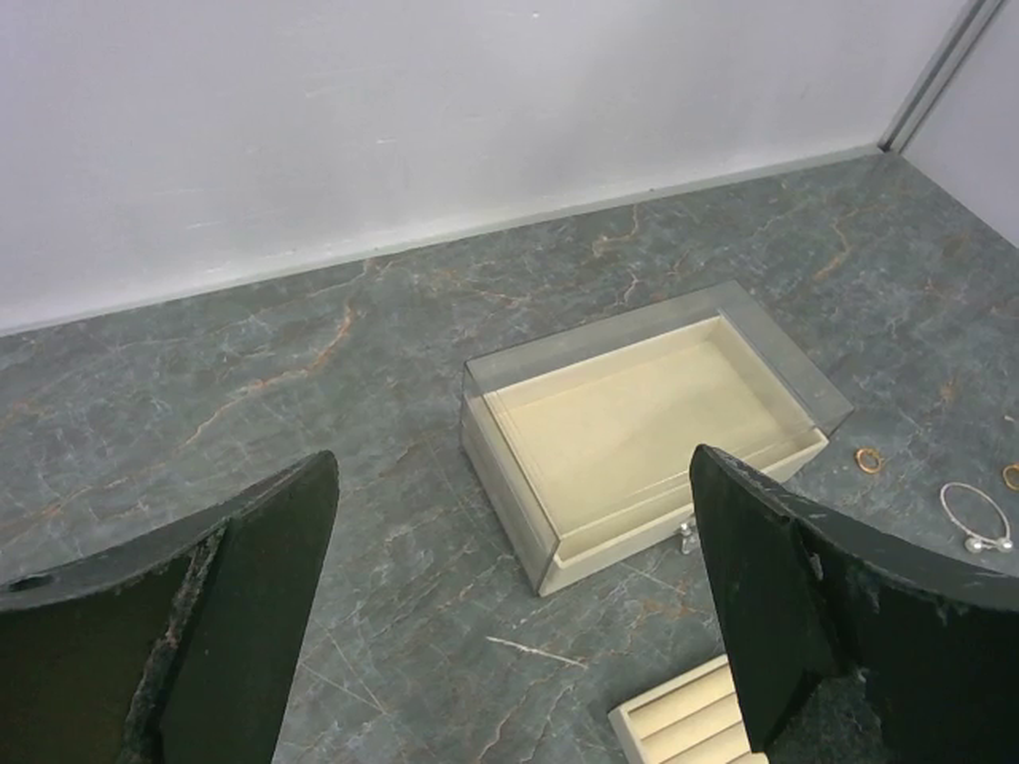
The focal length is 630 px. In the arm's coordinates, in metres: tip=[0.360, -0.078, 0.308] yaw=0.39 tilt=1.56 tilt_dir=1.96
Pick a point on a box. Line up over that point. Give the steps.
Box: pixel (585, 420)
Spot straight below the gripper: (478, 717)
Offset right in the image ≈ 0.071 m
Offset up in the image ≈ 0.193 m
Image right, in the arm's axes = (cos(yaw), sin(yaw)) = (cos(0.39), sin(0.39)) = (0.925, 0.380)
Image up, in the arm's axes = (-sin(yaw), cos(yaw)) = (-0.380, 0.925)
Move = offset right × image right + offset up × image up = 0.071 × (0.925, 0.380) + 0.193 × (-0.380, 0.925) = (-0.008, 0.206) m
Goal = tip + move = (0.360, -0.078) + (-0.008, 0.206) = (0.352, 0.128) m
Distance to move = √((-0.008)² + 0.206²) = 0.206 m
Already lined up (within 0.02 m)? 0.206 ≥ 0.02, so no
